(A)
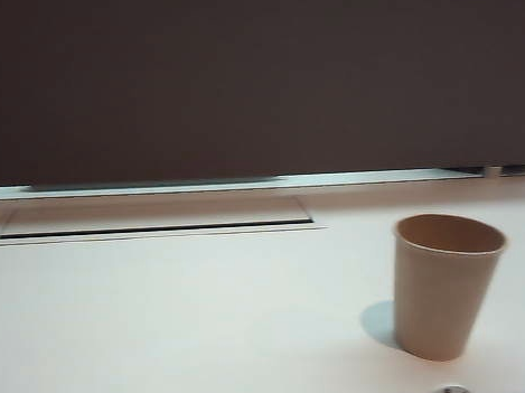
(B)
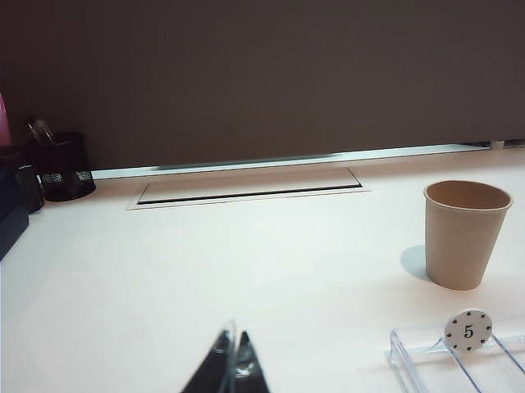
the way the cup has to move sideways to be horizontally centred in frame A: left.
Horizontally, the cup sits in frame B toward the right.
